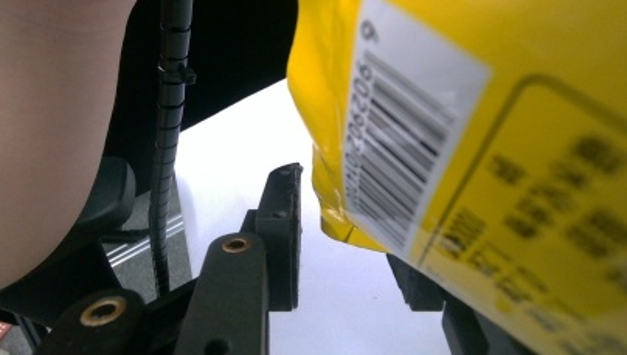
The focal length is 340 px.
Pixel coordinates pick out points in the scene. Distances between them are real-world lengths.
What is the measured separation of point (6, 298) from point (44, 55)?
237 mm

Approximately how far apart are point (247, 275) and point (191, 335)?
15mm

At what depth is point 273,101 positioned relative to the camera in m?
0.388

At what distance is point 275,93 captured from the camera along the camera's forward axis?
0.397m

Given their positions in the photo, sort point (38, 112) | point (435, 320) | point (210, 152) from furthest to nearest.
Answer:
1. point (210, 152)
2. point (435, 320)
3. point (38, 112)

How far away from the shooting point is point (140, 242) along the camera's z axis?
3.972ft

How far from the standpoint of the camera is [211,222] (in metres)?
0.292

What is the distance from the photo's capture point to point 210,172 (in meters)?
0.337

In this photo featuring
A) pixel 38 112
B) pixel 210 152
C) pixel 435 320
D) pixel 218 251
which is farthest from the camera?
pixel 210 152

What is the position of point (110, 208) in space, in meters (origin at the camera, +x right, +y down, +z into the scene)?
(-0.150, 0.023, 0.249)

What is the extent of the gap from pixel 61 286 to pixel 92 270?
24 millimetres

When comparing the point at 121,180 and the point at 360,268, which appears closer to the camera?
the point at 360,268

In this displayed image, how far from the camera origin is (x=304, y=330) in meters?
0.207

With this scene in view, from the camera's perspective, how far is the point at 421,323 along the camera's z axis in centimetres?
18.9

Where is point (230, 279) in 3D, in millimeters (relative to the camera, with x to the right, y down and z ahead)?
(-15, 18, 61)

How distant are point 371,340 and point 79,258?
0.249 metres

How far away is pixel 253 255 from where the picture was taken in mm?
68

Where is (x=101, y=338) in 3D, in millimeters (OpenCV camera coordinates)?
(-32, 25, 51)

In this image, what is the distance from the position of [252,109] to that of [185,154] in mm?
90

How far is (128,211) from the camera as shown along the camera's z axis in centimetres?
26.1

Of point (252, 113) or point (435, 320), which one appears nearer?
point (435, 320)

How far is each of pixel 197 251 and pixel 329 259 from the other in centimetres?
11.3

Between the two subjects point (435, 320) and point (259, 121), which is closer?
point (435, 320)
